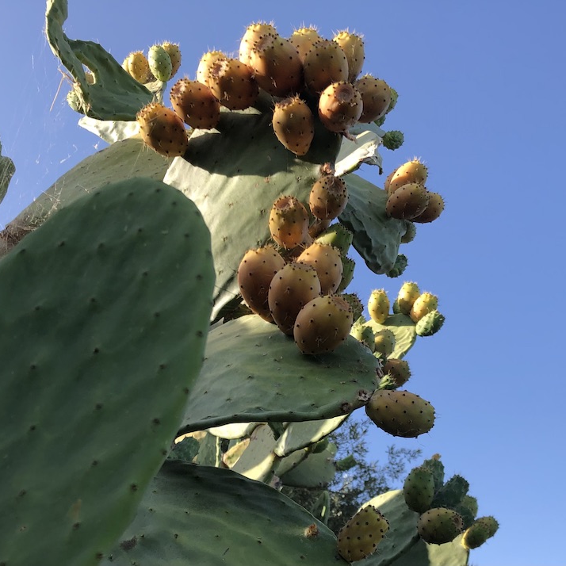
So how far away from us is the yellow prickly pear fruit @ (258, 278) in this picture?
approximately 94.4 cm

